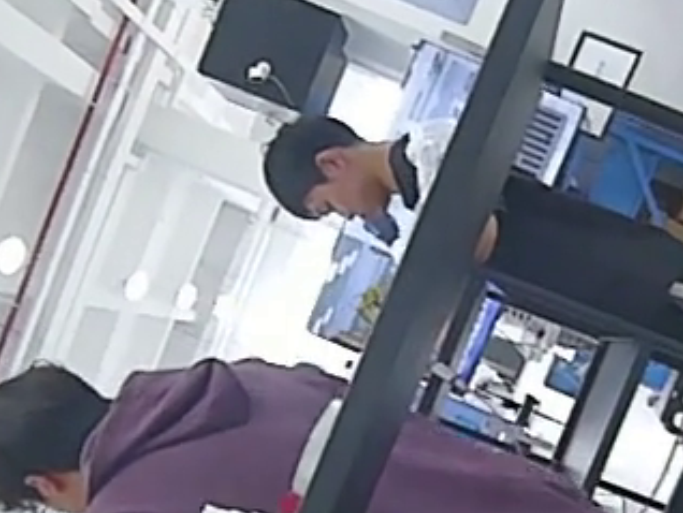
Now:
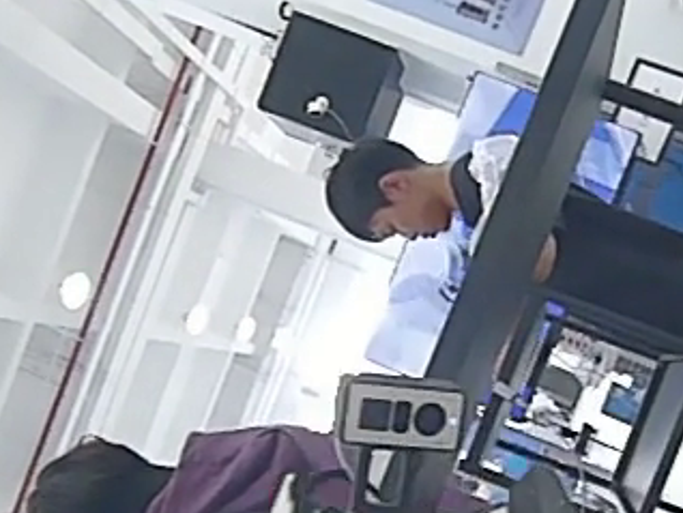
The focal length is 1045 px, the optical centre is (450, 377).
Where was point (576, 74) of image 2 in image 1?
[517, 57]
